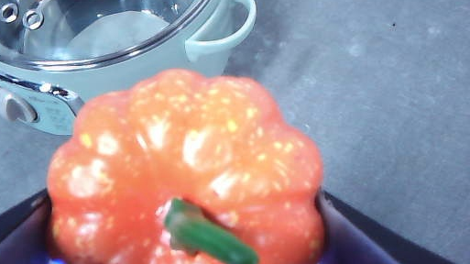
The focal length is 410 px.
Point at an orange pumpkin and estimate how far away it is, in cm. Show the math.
Position in the image: (186, 203)
Edges: (52, 201), (315, 206)
Span in pixels = √((315 - 52)² + (206 - 201)²) = 263 px
Physical span ≈ 6.5 cm
Depth = focal length × physical span / span in pixels = 410 × 6.5 / 263 = 10.1 cm
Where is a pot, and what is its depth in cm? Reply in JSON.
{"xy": [114, 55], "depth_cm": 30.1}
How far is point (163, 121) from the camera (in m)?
0.103
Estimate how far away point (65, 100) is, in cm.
31.7
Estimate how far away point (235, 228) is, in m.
0.096
